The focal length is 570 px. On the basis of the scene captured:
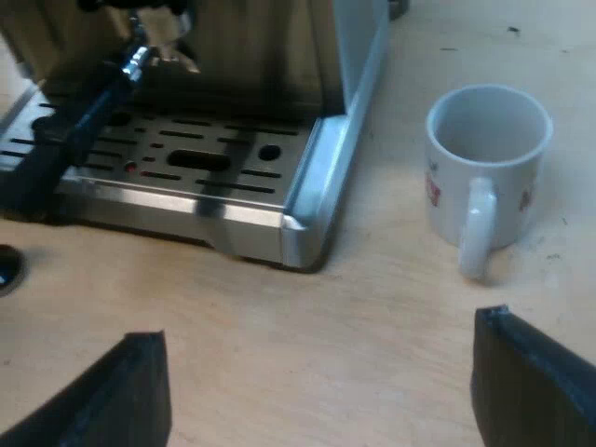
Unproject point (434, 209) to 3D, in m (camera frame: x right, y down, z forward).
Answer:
(0.098, -0.019, 0.435)

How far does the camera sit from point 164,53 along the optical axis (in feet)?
1.333

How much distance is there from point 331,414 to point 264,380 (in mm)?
53

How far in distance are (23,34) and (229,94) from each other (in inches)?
7.41

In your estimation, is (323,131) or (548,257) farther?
(323,131)

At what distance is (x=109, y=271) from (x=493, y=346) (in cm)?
42.4

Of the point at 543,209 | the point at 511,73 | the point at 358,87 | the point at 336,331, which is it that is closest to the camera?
the point at 336,331

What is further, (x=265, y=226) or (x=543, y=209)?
(x=543, y=209)

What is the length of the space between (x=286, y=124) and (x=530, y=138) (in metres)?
0.190

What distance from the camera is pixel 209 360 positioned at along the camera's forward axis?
1.361ft

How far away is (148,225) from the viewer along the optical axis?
18.29 inches

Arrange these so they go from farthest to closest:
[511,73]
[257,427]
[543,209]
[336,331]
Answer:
[511,73]
[543,209]
[336,331]
[257,427]

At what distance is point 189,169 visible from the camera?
458mm

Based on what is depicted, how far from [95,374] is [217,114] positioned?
1.401 feet

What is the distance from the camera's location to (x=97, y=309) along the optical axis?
455 mm

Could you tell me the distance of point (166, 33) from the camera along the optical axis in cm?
38.4

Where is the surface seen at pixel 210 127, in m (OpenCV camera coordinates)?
(-0.081, -0.091, 0.485)

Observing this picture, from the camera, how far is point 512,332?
0.097 m

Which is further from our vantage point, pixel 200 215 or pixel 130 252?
pixel 130 252

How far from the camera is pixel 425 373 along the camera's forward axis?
38.8 cm

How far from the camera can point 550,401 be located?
8.3cm

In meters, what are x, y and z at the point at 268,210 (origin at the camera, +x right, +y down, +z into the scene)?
(-0.028, -0.017, 0.419)

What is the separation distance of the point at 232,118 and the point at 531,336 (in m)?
0.422
